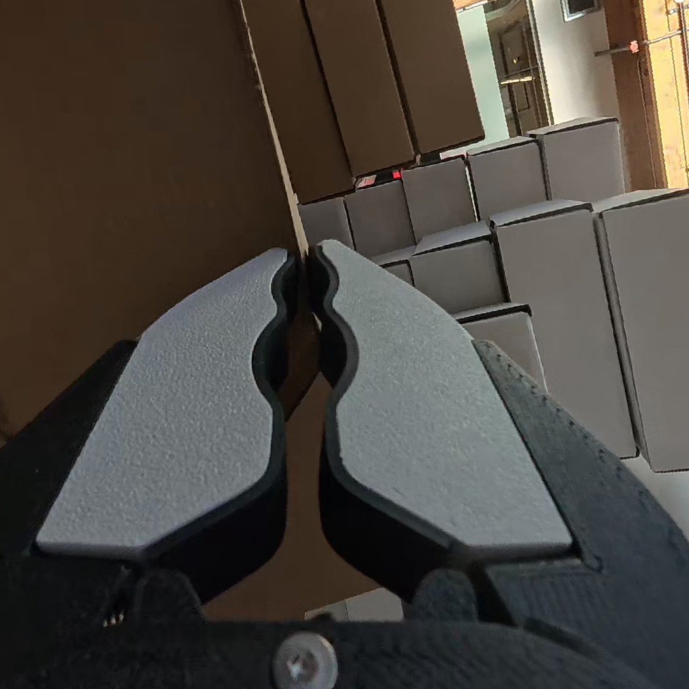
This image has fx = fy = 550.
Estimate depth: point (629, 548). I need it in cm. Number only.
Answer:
6.9
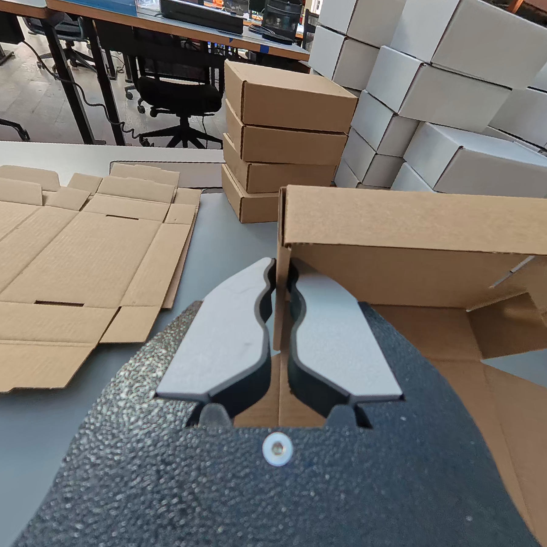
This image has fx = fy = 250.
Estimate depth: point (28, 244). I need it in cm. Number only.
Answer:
27.7
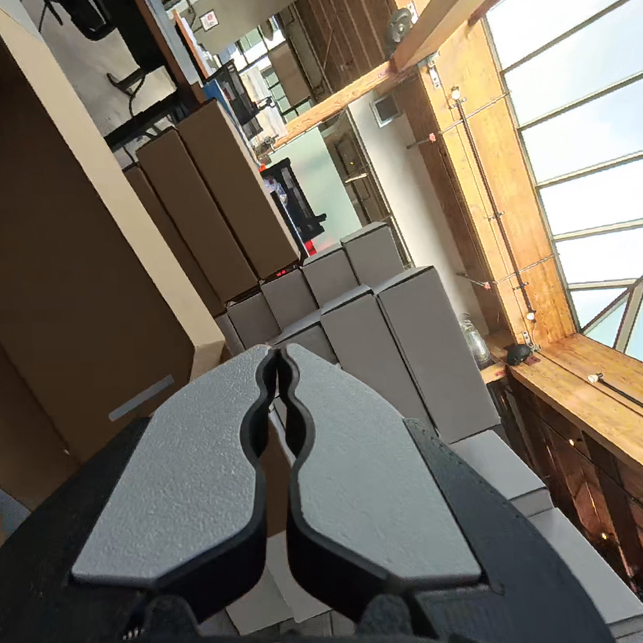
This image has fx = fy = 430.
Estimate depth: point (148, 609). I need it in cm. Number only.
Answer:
5.3
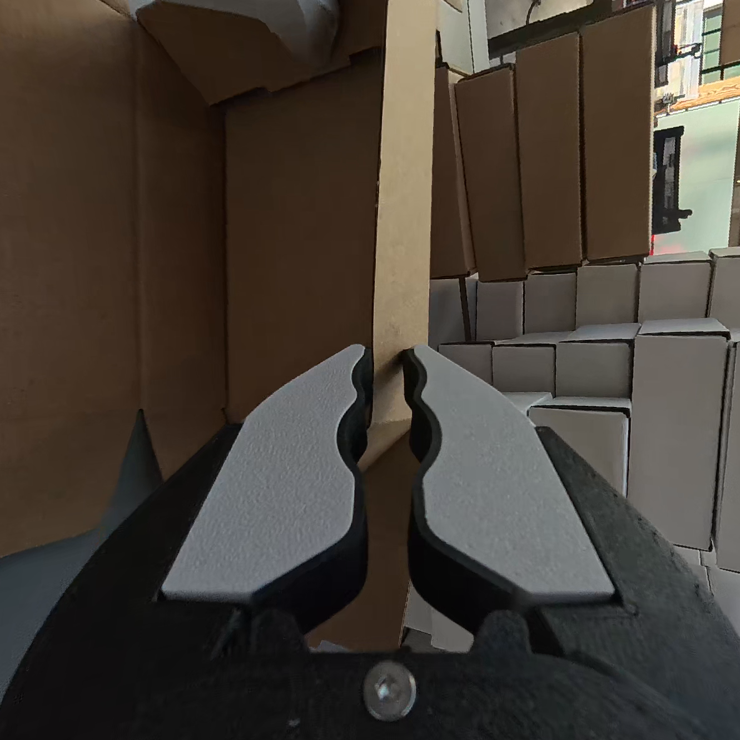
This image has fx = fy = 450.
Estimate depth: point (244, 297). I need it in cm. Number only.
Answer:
19.8
